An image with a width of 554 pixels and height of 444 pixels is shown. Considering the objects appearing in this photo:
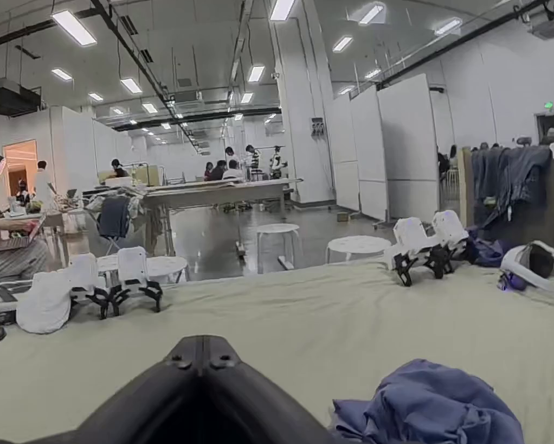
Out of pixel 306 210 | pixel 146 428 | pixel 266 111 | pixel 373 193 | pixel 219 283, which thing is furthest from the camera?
pixel 266 111

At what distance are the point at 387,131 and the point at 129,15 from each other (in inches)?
233.51

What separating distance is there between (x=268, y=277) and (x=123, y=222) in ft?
4.94

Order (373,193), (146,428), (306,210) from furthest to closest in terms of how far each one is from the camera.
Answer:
(306,210)
(373,193)
(146,428)

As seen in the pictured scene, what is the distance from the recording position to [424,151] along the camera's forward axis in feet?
11.10

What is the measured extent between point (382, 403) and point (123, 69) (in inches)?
321.91

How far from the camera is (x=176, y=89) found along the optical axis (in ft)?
24.32

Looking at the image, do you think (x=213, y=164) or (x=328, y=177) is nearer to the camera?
(x=328, y=177)

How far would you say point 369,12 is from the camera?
21.075 feet

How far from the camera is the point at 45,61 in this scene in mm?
5254

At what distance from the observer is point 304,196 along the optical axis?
20.548ft

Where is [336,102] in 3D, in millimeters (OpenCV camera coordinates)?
(1131, -2081, 5222)

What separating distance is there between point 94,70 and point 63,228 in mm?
6280

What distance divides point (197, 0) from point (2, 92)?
4739mm

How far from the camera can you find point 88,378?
1.525 feet

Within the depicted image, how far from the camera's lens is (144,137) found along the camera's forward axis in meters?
6.98

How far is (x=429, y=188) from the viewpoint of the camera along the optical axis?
3.42 meters

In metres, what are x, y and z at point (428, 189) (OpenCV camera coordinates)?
(1.820, -0.356, 3.425)

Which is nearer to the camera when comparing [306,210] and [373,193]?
[373,193]

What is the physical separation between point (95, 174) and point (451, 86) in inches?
377.00

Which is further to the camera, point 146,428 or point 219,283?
point 219,283

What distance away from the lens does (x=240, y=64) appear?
701.7cm

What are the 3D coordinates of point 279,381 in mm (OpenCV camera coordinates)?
(17, 276, 496)
